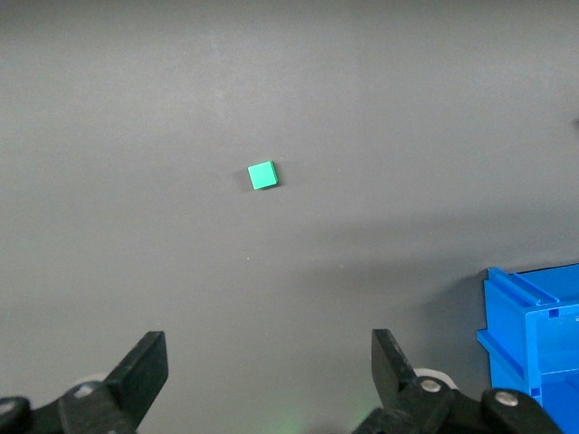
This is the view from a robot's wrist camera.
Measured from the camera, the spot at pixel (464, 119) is 54.3 centimeters away.
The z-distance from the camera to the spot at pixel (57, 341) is 64.2 centimeters.
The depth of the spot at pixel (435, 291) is 60.8 centimeters.
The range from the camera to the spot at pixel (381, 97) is 53.8 centimeters.
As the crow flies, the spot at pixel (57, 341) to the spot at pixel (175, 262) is 28.1 centimeters.
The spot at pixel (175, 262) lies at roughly 60.4 centimeters from the camera.
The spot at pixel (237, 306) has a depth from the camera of 62.0 centimeters.
